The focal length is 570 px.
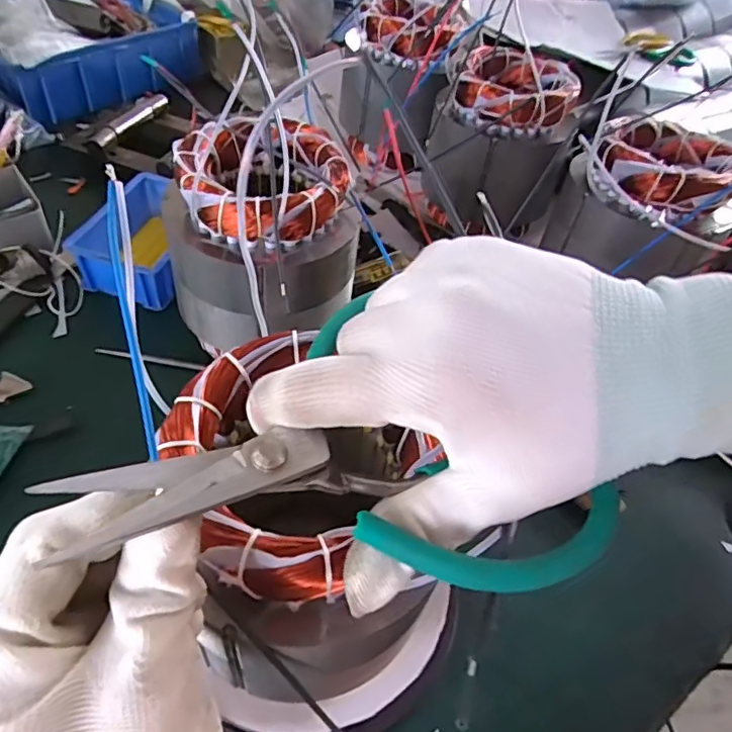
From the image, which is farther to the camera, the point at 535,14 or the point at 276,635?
the point at 535,14

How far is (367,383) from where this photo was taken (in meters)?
0.17

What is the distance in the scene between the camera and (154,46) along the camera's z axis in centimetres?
81.6

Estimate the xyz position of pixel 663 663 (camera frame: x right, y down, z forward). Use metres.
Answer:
(0.210, 0.210, 0.405)

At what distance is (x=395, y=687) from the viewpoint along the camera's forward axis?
0.36m

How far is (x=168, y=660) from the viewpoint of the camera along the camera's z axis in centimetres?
16.5

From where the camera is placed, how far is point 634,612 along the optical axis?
0.42 m

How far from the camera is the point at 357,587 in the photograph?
0.17 meters

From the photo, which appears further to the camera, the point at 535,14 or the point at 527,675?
the point at 535,14

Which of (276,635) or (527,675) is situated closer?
(276,635)

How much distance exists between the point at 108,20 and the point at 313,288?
2.232 feet

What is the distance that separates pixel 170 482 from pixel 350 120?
0.70 m

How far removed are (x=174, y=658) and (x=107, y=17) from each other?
95.5cm

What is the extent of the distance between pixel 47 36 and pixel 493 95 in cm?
57.3

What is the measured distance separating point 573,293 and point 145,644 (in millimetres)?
163

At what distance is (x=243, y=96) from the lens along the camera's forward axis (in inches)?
33.29

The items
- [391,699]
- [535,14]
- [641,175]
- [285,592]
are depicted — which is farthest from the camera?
[535,14]

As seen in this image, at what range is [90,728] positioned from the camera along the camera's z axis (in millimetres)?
154

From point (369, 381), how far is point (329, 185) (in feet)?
0.94

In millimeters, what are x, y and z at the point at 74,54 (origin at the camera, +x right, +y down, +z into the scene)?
(-374, -400, 735)

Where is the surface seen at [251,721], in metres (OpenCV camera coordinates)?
(-0.067, 0.208, 0.335)

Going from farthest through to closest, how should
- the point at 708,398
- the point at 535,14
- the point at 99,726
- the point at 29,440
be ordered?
the point at 535,14 > the point at 29,440 > the point at 708,398 > the point at 99,726

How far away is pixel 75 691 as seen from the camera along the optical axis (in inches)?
6.28
